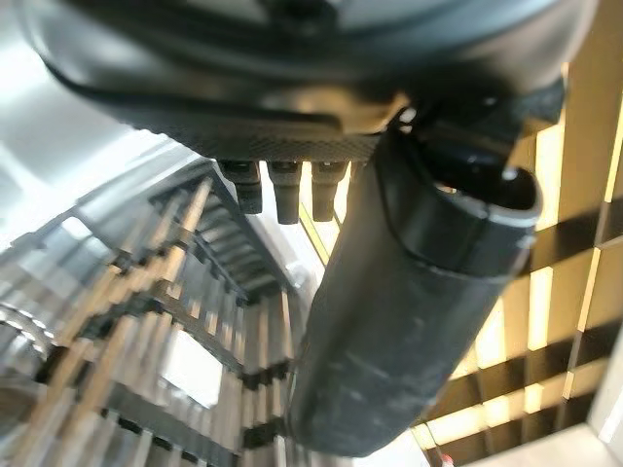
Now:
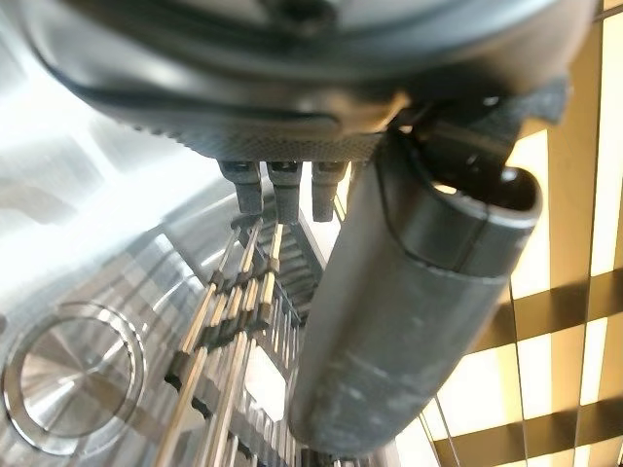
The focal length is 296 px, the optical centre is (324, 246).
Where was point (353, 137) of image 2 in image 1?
on the gripper
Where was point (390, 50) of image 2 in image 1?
on the gripper
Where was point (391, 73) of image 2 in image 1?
on the gripper
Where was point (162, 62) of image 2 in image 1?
on the gripper
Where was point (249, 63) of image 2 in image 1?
on the gripper
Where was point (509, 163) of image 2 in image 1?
on the gripper
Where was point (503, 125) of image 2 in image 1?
on the gripper
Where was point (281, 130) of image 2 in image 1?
on the gripper
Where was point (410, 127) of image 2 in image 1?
on the gripper
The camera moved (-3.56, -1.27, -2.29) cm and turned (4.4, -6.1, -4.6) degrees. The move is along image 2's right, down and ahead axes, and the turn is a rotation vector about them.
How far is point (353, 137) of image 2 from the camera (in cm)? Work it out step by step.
In image 1: it moves with the camera, so can't triangulate
Estimated depth ≈ 6.7 cm
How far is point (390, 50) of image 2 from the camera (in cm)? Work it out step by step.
In image 1: it moves with the camera, so can't triangulate
Estimated depth ≈ 4.3 cm
